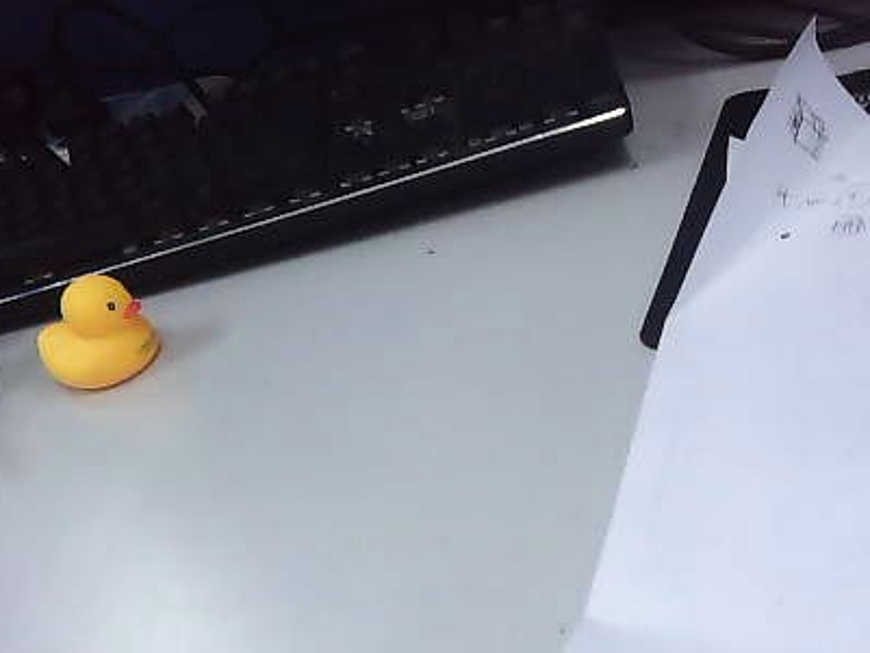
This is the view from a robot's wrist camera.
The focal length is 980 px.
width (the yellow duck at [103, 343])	4.8 cm
